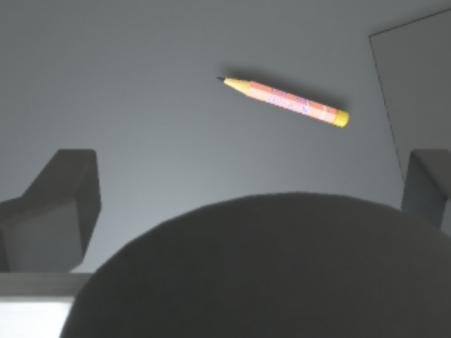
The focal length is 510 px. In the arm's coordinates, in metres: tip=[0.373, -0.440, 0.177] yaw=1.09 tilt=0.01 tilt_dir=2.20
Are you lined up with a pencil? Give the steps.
Pencil: pixel (288, 101)
Where the gripper would land: (224, 12)
Error right in the picture ≈ 0.040 m
Error up in the picture ≈ -0.053 m
Picture right, in the arm's axes = (cos(yaw), sin(yaw)) = (cos(1.09), sin(1.09)) = (0.462, 0.887)
Picture up, in the arm's axes = (-sin(yaw), cos(yaw)) = (-0.887, 0.462)
Move = error right · picture right + error up · picture up = 0.040 · (0.462, 0.887) + (-0.053) · (-0.887, 0.462) = (0.065, 0.011) m
New position = tip + move = (0.373, -0.440) + (0.065, 0.011) = (0.438, -0.429) m
Length of the move = √(0.065² + 0.011²) = 0.066 m
Lined up (within 0.02 m)? 0.066 ≥ 0.02, so no
